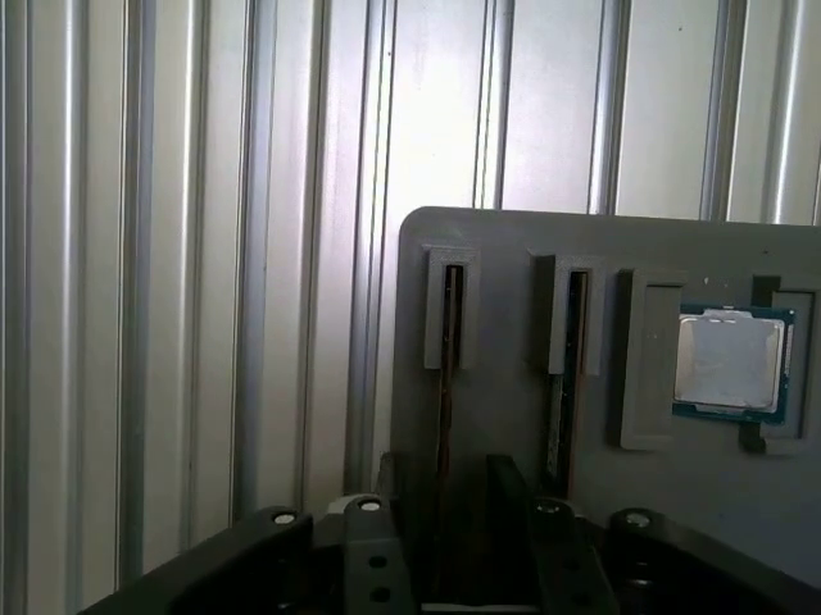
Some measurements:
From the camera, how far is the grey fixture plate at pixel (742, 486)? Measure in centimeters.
17.2
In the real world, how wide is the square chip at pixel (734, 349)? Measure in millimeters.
33
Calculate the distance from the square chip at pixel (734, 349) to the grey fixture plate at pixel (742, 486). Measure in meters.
0.051
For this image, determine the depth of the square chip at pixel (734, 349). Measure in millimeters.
159
